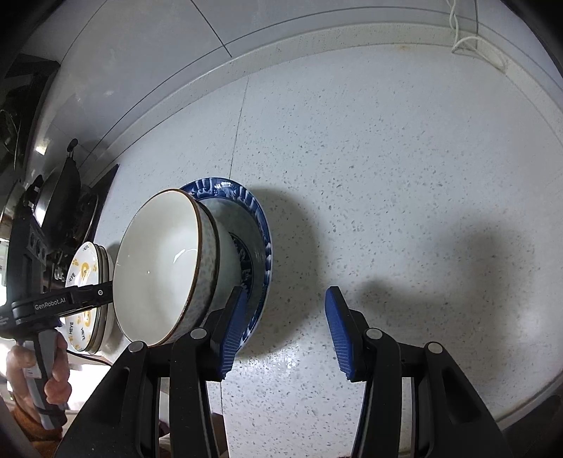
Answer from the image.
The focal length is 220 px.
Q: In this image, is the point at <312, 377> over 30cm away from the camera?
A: no
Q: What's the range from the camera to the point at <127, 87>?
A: 32.4cm
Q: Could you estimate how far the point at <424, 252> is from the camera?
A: 12.4cm
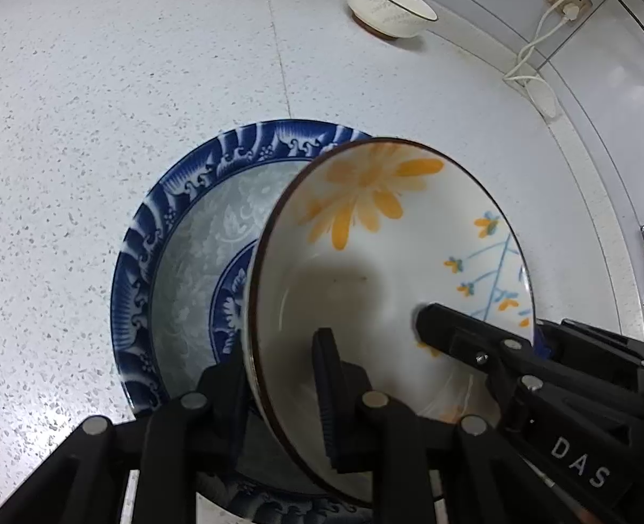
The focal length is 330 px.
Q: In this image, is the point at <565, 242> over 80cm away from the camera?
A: no
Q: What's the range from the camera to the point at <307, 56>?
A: 22.8cm
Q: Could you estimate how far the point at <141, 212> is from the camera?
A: 8.7cm
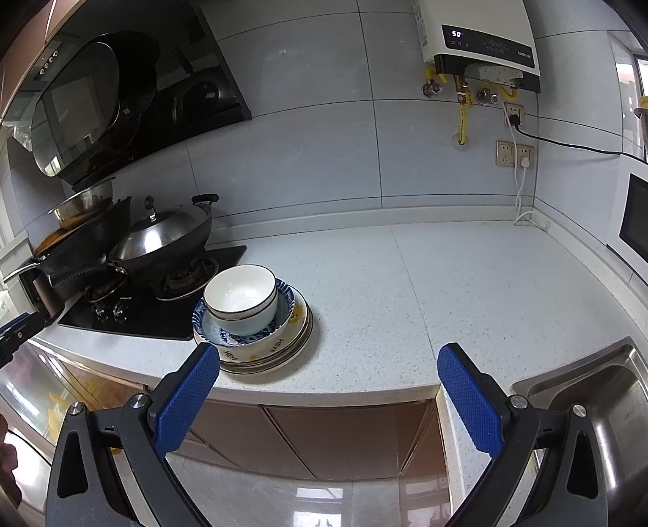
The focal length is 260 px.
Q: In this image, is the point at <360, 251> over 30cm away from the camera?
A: yes
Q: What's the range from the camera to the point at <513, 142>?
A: 57.4cm
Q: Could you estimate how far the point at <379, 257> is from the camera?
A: 59.3cm
